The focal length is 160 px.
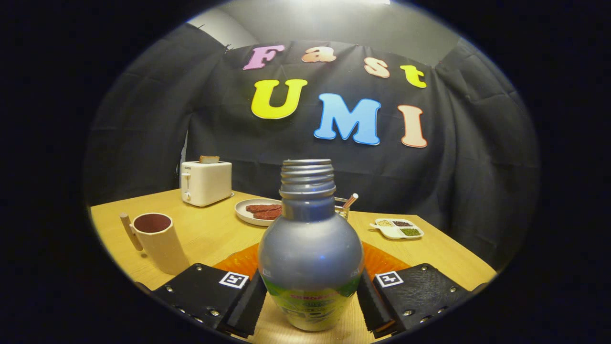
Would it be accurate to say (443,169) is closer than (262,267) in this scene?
No

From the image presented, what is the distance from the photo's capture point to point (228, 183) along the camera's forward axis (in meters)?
0.59

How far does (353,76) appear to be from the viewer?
67.0 cm

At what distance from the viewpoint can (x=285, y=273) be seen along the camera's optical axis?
0.07 metres

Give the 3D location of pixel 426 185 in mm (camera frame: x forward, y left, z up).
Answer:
(655, -611, -41)

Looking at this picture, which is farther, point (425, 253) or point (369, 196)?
point (369, 196)

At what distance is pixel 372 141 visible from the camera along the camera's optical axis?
2.241ft

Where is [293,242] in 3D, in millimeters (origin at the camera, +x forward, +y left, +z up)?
(72, 8, -37)

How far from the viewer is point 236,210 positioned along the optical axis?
0.41m

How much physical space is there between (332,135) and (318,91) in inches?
11.53

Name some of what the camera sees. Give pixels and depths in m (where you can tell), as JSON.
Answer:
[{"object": "cup", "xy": [160, 241]}, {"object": "table", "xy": [210, 230], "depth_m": 0.317}, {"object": "orange coaster", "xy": [238, 262], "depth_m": 0.089}, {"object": "small glass", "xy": [339, 204]}, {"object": "toaster", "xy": [206, 182], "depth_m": 0.441}]

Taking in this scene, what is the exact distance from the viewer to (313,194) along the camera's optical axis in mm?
76

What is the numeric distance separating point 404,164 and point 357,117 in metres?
0.35

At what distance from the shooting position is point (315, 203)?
0.08 meters

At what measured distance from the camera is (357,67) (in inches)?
26.10

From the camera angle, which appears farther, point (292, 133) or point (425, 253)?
point (292, 133)

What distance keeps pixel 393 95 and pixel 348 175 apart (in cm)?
57.8

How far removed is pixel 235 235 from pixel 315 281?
0.32m
